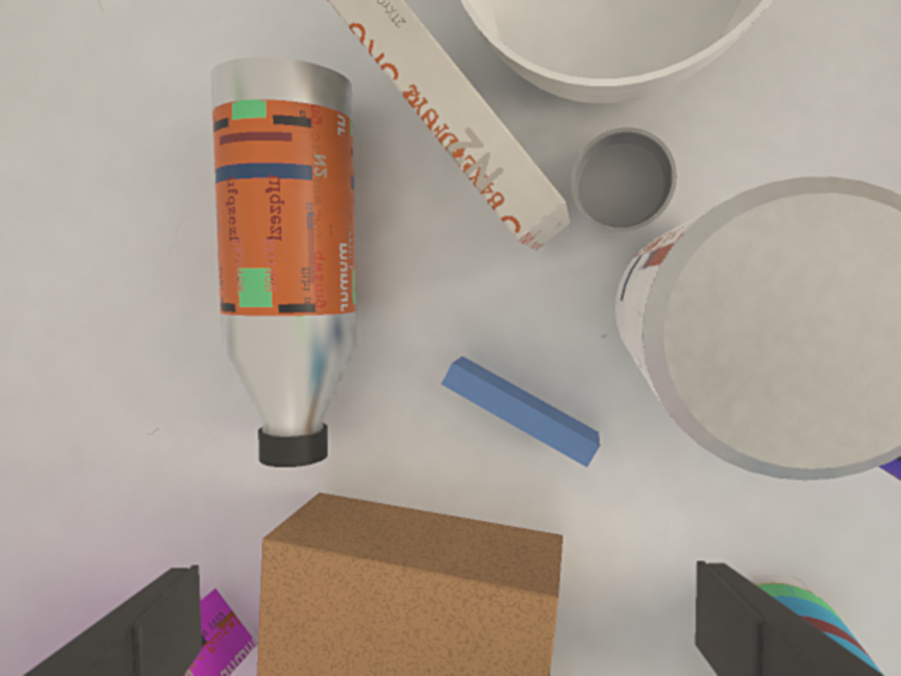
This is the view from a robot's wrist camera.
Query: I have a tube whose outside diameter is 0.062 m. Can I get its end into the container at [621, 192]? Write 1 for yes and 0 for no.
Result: 0
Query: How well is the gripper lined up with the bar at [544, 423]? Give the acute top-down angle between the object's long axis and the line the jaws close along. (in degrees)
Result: 28 degrees
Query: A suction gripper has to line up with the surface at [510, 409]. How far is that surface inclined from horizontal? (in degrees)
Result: 0 degrees
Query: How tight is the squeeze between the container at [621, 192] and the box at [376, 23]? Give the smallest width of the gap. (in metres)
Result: 0.005 m
